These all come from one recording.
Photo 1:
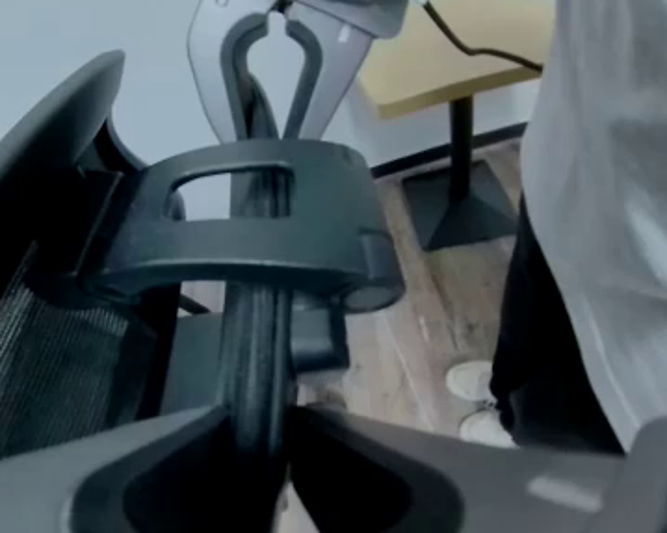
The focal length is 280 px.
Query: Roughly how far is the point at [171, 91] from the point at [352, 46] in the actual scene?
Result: 928mm
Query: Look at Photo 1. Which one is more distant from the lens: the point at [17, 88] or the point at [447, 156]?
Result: the point at [447, 156]
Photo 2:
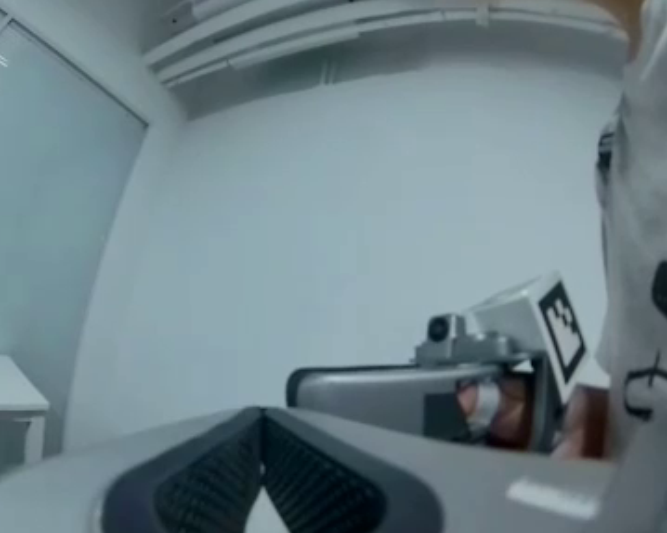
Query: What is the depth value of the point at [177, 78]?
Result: 1375mm
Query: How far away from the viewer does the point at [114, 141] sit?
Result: 1151mm
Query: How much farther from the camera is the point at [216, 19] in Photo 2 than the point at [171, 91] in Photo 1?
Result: 338mm
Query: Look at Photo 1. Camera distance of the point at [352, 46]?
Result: 136mm
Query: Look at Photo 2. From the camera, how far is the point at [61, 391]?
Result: 920mm
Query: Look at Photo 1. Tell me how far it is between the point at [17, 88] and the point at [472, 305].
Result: 1732mm
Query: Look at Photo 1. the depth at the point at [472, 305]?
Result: 933mm
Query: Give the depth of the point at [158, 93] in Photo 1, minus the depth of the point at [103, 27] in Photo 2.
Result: -196mm
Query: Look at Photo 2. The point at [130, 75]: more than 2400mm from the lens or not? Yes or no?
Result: no
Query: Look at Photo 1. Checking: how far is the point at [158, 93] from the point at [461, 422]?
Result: 1399mm
